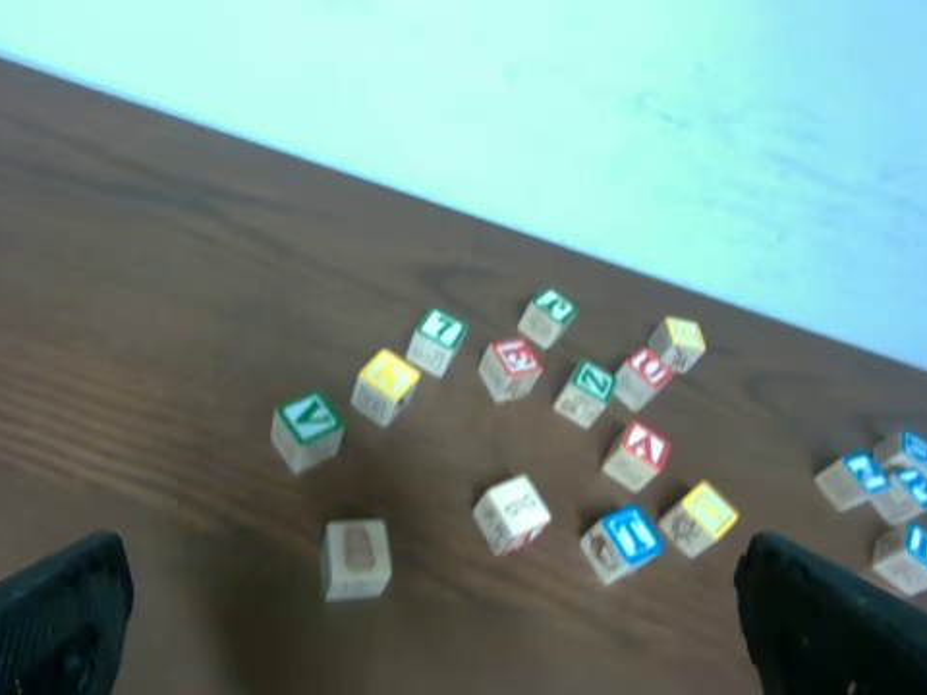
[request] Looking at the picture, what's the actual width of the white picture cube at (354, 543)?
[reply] Approximately 3.3 cm
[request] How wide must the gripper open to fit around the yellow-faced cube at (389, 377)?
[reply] Approximately 3.5 cm
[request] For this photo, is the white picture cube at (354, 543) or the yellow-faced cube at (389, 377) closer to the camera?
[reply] The white picture cube
